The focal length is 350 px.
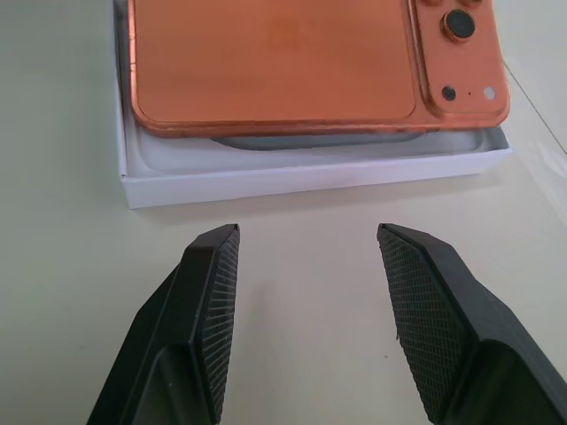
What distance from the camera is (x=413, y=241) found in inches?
3.08

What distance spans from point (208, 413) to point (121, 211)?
0.090m

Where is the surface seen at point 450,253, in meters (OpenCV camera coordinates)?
(0.035, 0.009, 0.072)

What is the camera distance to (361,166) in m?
0.151

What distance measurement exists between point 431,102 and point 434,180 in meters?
0.046

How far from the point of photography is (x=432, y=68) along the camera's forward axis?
0.514 feet

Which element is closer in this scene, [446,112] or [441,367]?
[441,367]

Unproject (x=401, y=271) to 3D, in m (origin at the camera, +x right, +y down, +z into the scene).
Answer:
(0.030, 0.014, 0.084)

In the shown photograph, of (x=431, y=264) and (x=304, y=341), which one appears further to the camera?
(x=304, y=341)

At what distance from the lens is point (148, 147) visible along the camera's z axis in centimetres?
13.4

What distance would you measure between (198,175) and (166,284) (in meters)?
0.064

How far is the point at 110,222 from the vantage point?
0.426 ft

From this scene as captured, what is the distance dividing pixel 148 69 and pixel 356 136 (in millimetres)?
93

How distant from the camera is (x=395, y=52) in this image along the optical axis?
0.156 m

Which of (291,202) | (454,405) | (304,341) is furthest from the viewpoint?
(291,202)

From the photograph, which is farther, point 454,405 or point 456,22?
point 456,22

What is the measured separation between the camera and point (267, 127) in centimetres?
13.2

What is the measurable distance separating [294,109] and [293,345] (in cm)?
8.5

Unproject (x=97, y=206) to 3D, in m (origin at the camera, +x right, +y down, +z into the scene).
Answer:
(-0.068, -0.002, 0.131)

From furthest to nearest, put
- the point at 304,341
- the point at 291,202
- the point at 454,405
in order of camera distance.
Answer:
the point at 291,202
the point at 304,341
the point at 454,405

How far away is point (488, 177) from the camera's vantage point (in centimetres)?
19.6

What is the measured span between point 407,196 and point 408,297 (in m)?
0.105

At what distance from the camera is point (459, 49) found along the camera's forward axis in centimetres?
16.2
